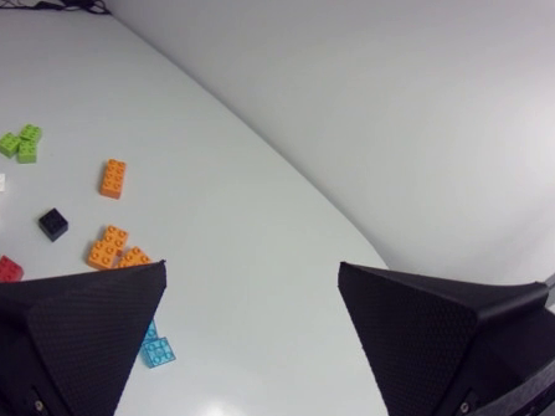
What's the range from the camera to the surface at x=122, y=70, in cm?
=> approx. 57 cm
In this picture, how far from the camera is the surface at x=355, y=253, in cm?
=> approx. 71 cm
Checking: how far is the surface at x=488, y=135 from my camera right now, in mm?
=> approx. 556 mm
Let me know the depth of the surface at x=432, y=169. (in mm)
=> approx. 660 mm
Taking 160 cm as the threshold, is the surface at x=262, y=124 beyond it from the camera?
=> nope
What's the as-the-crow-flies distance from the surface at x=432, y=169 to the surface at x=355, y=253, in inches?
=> approx. 12 in
